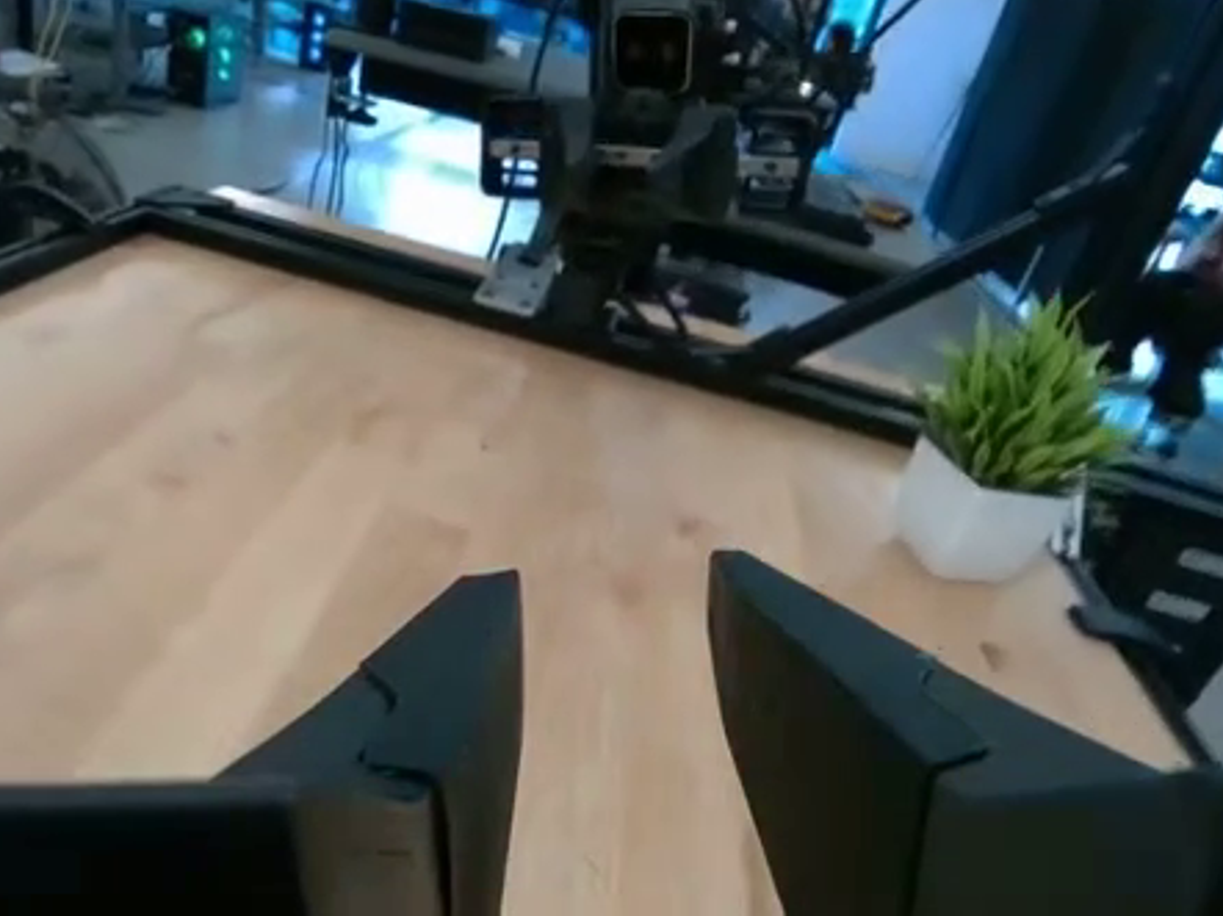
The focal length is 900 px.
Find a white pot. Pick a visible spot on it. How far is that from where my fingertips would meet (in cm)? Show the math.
Where the fingertips would meet: at (607, 584), depth ~ 11.0 cm
White pot: at (972, 507), depth ~ 51.9 cm
Ahead = object depth - fingertip depth = 51.9 - 11.0 = 40.9 cm
Right of the fingertips ~ 25.1 cm
Down from the fingertips ~ 2.8 cm
Distance = sqrt(ahead**2 + right**2 + down**2) = sqrt(40.9**2 + 25.1**2 + 2.8**2) = 48.1 cm
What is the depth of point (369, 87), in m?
1.10
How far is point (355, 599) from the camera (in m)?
0.40
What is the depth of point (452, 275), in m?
0.76
